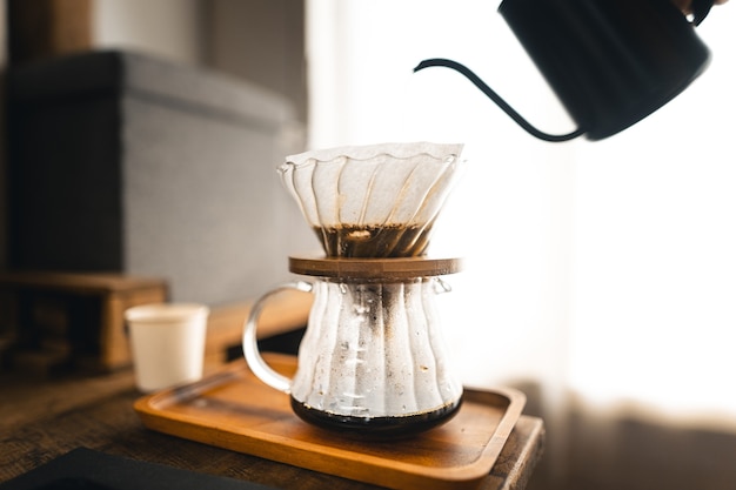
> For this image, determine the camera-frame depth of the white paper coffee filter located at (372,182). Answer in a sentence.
The white paper coffee filter located at (372,182) sits 41.9 cm from the camera.
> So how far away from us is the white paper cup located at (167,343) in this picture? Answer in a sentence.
The z-distance from the camera to the white paper cup located at (167,343) is 57.6 cm.
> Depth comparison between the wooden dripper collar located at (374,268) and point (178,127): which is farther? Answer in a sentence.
Given the wooden dripper collar located at (374,268) and point (178,127), the farther one from the lens is point (178,127).
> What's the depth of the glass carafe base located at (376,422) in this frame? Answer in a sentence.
The camera is separated from the glass carafe base located at (376,422) by 42.1 cm.
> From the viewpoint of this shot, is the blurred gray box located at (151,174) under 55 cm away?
no
